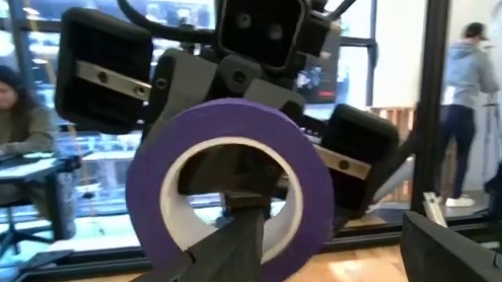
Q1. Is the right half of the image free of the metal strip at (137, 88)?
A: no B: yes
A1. B

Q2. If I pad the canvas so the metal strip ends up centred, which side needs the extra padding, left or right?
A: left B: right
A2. A

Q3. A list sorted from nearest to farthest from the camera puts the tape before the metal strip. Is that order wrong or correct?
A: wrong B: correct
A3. B

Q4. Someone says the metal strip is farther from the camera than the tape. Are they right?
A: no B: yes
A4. B

